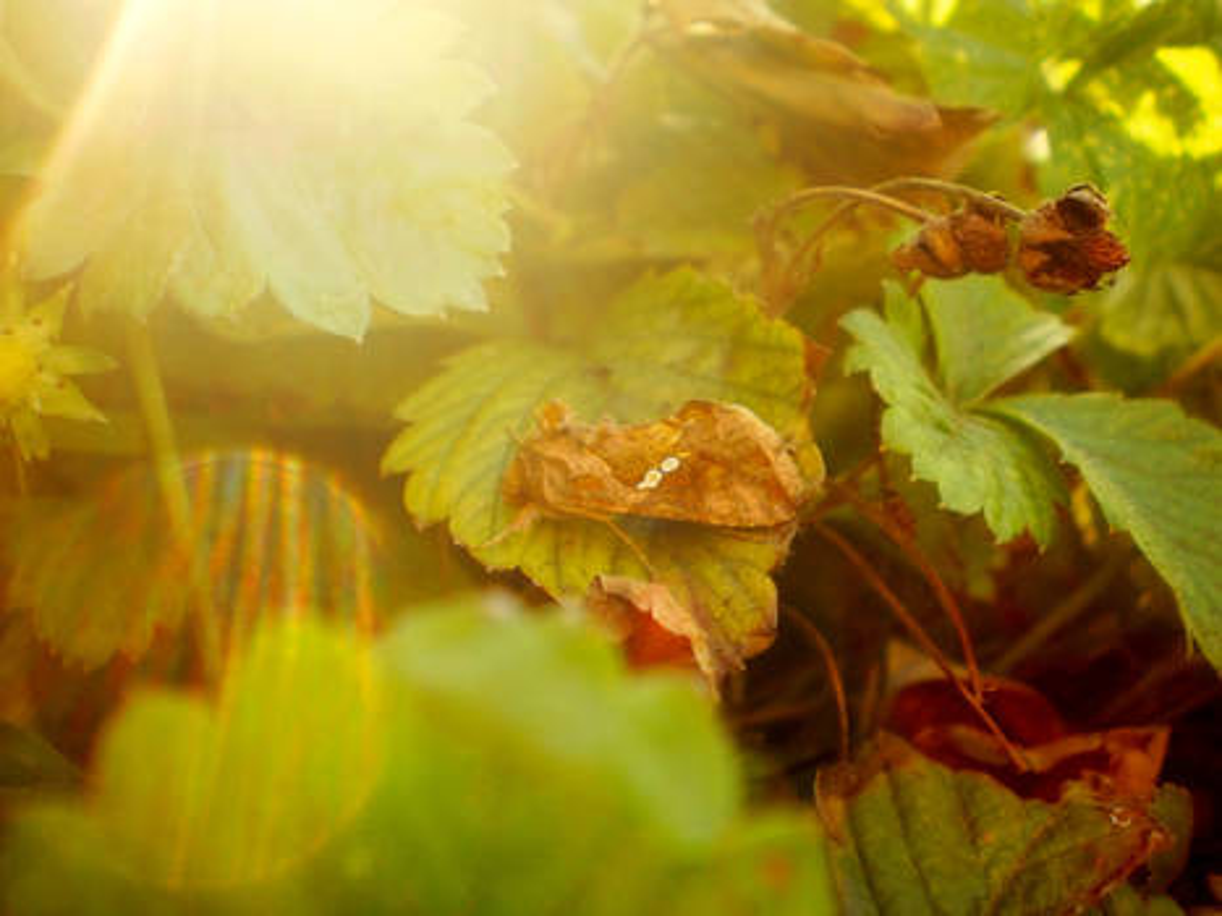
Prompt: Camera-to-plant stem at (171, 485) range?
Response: 0.127 m

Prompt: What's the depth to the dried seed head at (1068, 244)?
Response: 0.125 m

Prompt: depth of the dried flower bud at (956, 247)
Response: 0.130 m

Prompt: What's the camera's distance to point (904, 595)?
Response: 0.161 m

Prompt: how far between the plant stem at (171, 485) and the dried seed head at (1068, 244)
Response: 0.065 m

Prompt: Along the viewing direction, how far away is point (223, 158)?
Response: 0.134 m

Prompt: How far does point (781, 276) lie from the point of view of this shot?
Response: 0.154 m

